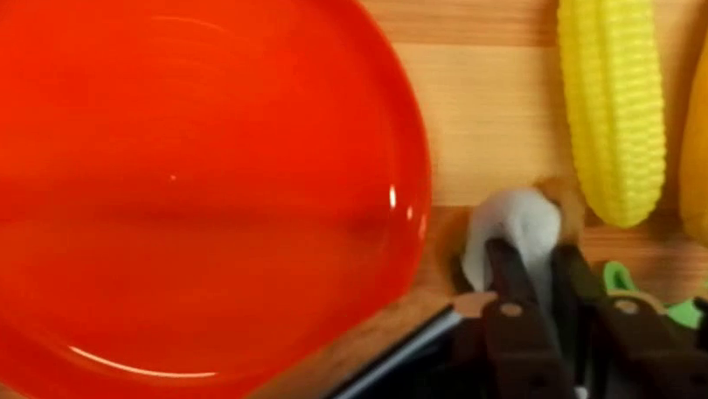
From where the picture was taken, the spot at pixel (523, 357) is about 101 mm away.
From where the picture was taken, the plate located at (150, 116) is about 242 mm away.
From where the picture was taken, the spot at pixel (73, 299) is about 259 mm away.
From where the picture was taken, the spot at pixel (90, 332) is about 261 mm away.
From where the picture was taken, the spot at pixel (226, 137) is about 242 mm away.
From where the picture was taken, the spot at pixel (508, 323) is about 115 mm away.
